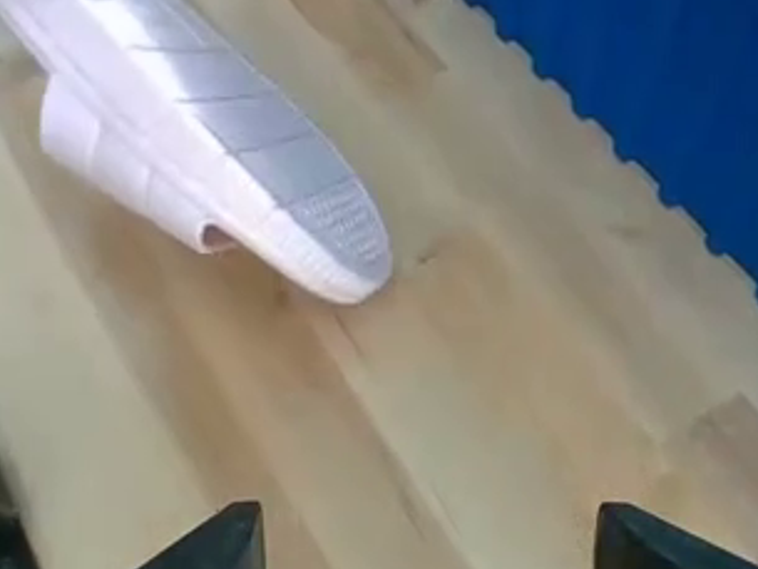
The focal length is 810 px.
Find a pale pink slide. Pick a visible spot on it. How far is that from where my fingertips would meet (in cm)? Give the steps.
Where the fingertips would meet: pixel (453, 539), depth ≈ 10.9 cm
Pale pink slide: pixel (170, 125), depth ≈ 27.1 cm
Ahead = object depth - fingertip depth = 27.1 - 10.9 = 16.2 cm
Right of the fingertips ≈ -7.9 cm
Down from the fingertips ≈ -11.1 cm
Total distance = √(ahead² + right² + down²) = √(16.2² + (-7.9)² + (-11.1)²) = 21.2 cm
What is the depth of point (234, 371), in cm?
34.2
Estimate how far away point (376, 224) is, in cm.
32.1
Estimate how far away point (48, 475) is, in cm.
32.6
